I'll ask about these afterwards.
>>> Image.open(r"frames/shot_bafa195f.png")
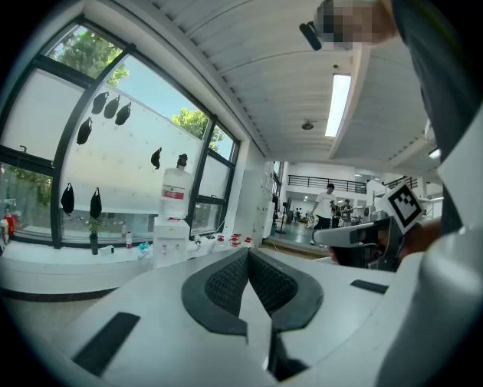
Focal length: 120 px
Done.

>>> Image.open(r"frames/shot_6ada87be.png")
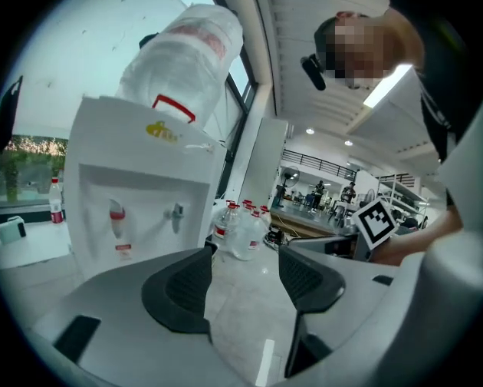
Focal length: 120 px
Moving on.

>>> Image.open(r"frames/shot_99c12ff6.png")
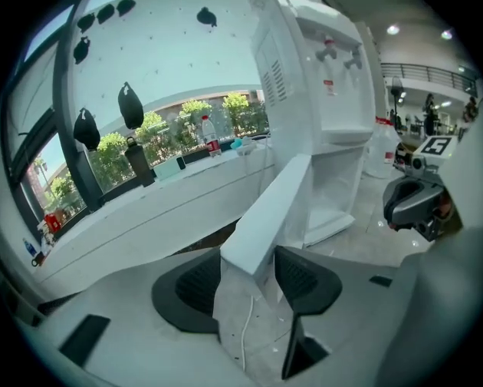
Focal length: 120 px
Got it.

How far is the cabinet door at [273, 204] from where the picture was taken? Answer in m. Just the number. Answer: 0.12
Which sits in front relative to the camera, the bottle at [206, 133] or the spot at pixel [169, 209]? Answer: spot at pixel [169, 209]
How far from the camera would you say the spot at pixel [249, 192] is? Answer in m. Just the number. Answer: 0.56
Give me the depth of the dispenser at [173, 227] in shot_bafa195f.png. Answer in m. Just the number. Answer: 0.86
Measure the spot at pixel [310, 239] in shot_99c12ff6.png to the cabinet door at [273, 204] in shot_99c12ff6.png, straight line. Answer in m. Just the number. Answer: 0.43
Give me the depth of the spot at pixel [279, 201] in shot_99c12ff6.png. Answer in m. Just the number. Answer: 0.12
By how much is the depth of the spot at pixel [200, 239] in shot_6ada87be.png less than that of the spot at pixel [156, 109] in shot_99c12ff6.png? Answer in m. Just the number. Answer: 0.17
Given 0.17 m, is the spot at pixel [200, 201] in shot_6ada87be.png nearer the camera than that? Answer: no
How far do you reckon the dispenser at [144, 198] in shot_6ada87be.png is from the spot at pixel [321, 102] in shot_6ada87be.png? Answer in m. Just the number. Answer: 3.17
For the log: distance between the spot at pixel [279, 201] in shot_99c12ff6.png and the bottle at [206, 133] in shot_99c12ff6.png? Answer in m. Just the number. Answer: 0.58
